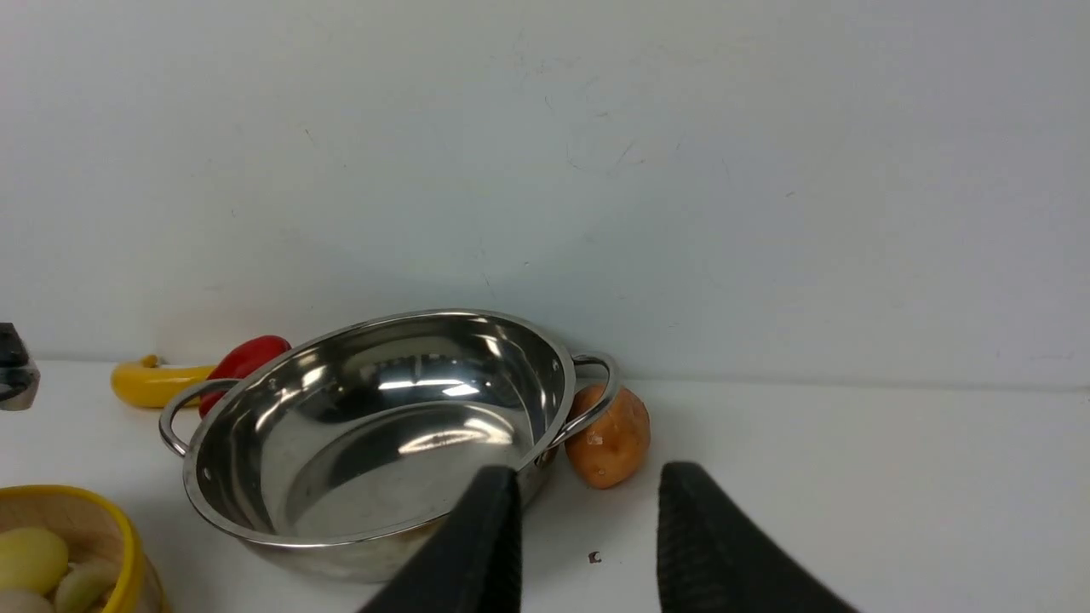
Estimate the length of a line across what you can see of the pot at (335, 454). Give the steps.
Real size: about 28.2 cm
Edge pixels: (203, 515), (612, 360)
Size in the image = sqrt((612 - 203)^2 + (515 - 360)^2) = 437 px
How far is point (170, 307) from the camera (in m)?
0.78
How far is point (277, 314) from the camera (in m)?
0.75
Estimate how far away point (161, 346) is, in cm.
81.7
